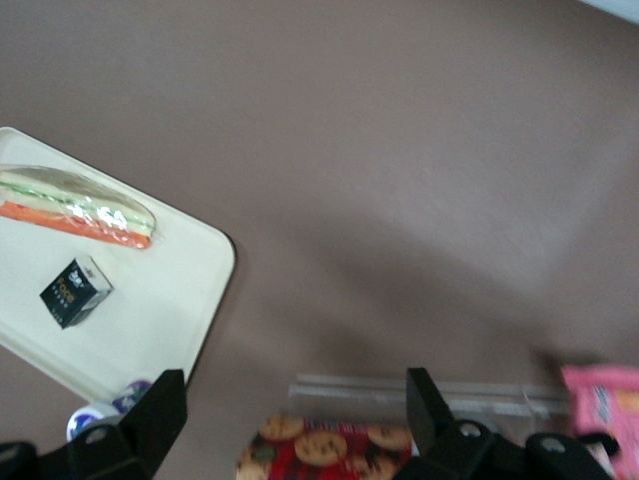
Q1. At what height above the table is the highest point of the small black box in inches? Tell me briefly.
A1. Its top is 1.0 inches up.

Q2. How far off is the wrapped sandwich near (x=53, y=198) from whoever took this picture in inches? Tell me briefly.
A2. Roughly 16.2 inches from the viewpoint.

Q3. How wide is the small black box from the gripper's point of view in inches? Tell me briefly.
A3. Around 3.0 inches, I'd say.

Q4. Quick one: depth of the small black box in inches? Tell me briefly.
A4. The camera is 18.2 inches from the small black box.

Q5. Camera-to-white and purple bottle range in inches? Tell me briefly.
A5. Maybe 15.3 inches.

